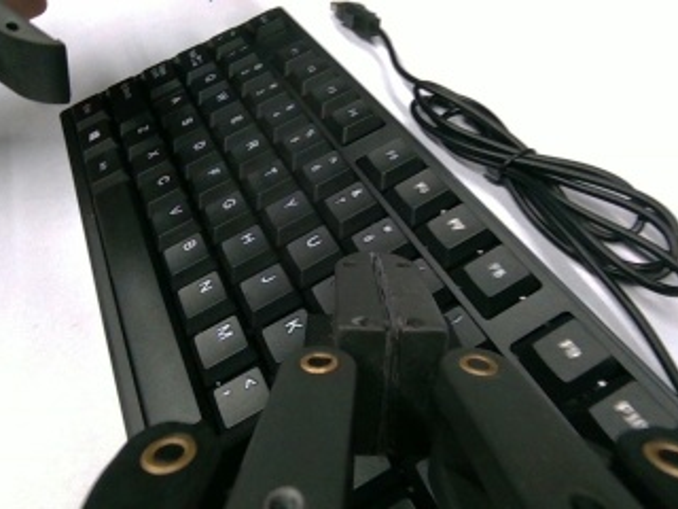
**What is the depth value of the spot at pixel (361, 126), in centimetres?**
Approximately 17.8 cm

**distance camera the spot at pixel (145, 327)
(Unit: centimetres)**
Approximately 14.6 cm

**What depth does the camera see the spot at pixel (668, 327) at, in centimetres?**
Approximately 13.8 cm

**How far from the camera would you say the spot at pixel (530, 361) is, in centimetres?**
Approximately 11.9 cm

